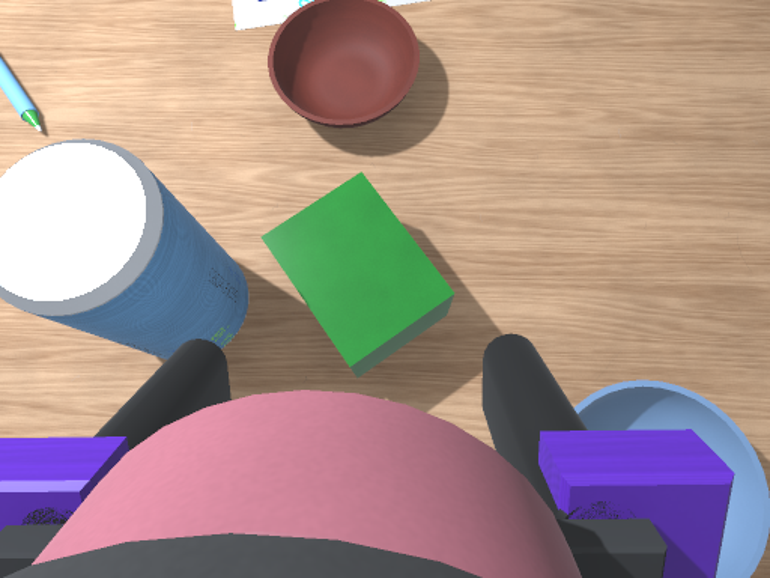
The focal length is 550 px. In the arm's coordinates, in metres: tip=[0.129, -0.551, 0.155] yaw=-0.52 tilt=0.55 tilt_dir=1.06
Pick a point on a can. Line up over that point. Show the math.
Can: pixel (113, 252)
Spot straight below the gripper: (379, 412)
Offset right in the image ≈ -0.085 m
Offset up in the image ≈ 0.048 m
Image right, in the arm's axes = (cos(yaw), sin(yaw)) = (cos(-0.52), sin(-0.52)) = (0.868, -0.497)
Image up, in the arm's axes = (-sin(yaw), cos(yaw)) = (0.497, 0.868)
Move = offset right × image right + offset up × image up = -0.085 × (0.868, -0.497) + 0.048 × (0.497, 0.868) = (-0.050, 0.084) m
New position = tip + move = (0.129, -0.551) + (-0.050, 0.084) = (0.079, -0.467) m
Length of the move = √((-0.050)² + 0.084²) = 0.098 m
Lined up already (within 0.02 m)? 0.098 ≥ 0.02, so no
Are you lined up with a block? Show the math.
Block: pixel (360, 273)
Spot straight below the gripper: (379, 412)
Offset right in the image ≈ -0.007 m
Offset up in the image ≈ 0.062 m
Image right, in the arm's axes = (cos(yaw), sin(yaw)) = (cos(-0.52), sin(-0.52)) = (0.868, -0.497)
Image up, in the arm's axes = (-sin(yaw), cos(yaw)) = (0.497, 0.868)
Move = offset right × image right + offset up × image up = -0.007 × (0.868, -0.497) + 0.062 × (0.497, 0.868) = (0.025, 0.057) m
New position = tip + move = (0.129, -0.551) + (0.025, 0.057) = (0.154, -0.494) m
Length of the move = √(0.025² + 0.057²) = 0.062 m
Lined up (within 0.02 m)? 0.062 ≥ 0.02, so no
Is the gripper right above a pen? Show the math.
Pen: pixel (18, 97)
Spot straight below the gripper: (379, 412)
Offset right in the image ≈ -0.216 m
Offset up in the image ≈ 0.188 m
Image right, in the arm's axes = (cos(yaw), sin(yaw)) = (cos(-0.52), sin(-0.52)) = (0.868, -0.497)
Image up, in the arm's axes = (-sin(yaw), cos(yaw)) = (0.497, 0.868)
Move = offset right × image right + offset up × image up = -0.216 × (0.868, -0.497) + 0.188 × (0.497, 0.868) = (-0.094, 0.271) m
New position = tip + move = (0.129, -0.551) + (-0.094, 0.271) = (0.035, -0.280) m
Length of the move = √((-0.094)² + 0.271²) = 0.287 m
Lined up (within 0.02 m)? 0.287 ≥ 0.02, so no
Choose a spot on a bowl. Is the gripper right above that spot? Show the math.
Bowl: pixel (343, 60)
Spot straight below the gripper: (379, 412)
Offset right in the image ≈ -0.021 m
Offset up in the image ≈ 0.212 m
Image right, in the arm's axes = (cos(yaw), sin(yaw)) = (cos(-0.52), sin(-0.52)) = (0.868, -0.497)
Image up, in the arm's axes = (-sin(yaw), cos(yaw)) = (0.497, 0.868)
Move = offset right × image right + offset up × image up = -0.021 × (0.868, -0.497) + 0.212 × (0.497, 0.868) = (0.087, 0.194) m
New position = tip + move = (0.129, -0.551) + (0.087, 0.194) = (0.216, -0.357) m
Length of the move = √(0.087² + 0.194²) = 0.213 m
Lined up (within 0.02 m)? 0.213 ≥ 0.02, so no
